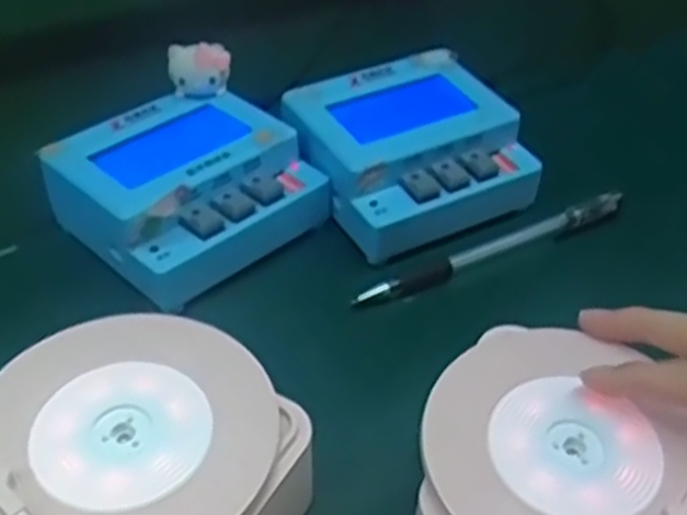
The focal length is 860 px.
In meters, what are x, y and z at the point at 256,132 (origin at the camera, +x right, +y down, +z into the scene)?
(-0.042, -0.061, 0.423)

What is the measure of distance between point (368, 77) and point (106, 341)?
0.712ft

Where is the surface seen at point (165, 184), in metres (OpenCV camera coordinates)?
(-0.079, -0.032, 0.386)

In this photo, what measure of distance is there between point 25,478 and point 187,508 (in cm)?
5.2

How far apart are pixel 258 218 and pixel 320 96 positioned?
8.1 cm

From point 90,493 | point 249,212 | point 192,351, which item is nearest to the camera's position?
point 90,493

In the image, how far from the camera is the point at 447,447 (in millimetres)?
282

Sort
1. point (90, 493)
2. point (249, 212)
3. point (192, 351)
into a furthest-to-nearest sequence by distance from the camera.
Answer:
point (249, 212) > point (192, 351) > point (90, 493)

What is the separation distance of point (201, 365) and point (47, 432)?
5.5 cm

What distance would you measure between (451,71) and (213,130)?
132 mm

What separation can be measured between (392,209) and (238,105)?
0.10 metres

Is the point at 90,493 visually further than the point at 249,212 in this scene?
No

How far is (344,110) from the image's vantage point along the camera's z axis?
0.44m

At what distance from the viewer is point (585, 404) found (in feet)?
0.97

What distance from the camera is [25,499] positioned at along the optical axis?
0.879 ft

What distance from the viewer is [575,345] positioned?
32.3 cm

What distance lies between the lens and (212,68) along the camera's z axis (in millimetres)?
435

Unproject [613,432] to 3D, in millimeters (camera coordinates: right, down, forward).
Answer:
(92, 60, 290)

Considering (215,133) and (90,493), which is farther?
(215,133)

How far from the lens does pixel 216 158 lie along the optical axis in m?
0.40

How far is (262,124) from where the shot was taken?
431 mm

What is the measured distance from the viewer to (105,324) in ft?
1.03
